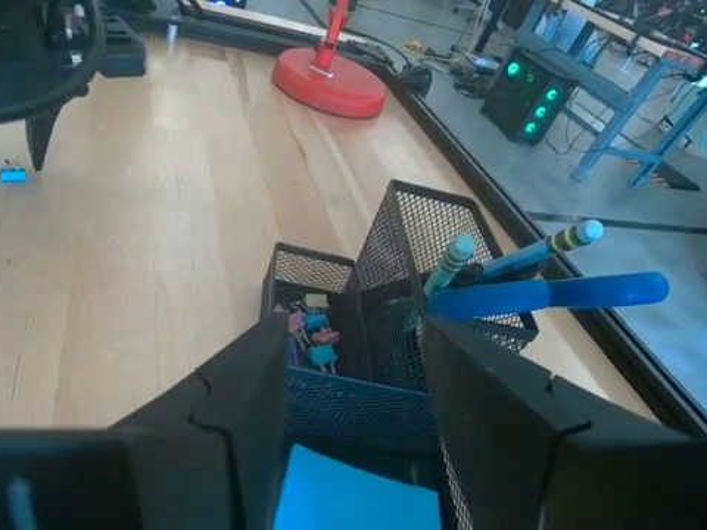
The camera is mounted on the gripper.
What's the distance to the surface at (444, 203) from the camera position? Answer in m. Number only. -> 0.282
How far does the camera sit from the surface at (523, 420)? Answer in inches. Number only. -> 2.7
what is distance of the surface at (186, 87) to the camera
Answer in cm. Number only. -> 50.0
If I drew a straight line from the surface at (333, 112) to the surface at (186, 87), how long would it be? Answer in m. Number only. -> 0.171
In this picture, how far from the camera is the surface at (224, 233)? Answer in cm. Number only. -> 34.4
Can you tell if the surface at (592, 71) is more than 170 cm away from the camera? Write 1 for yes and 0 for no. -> 1
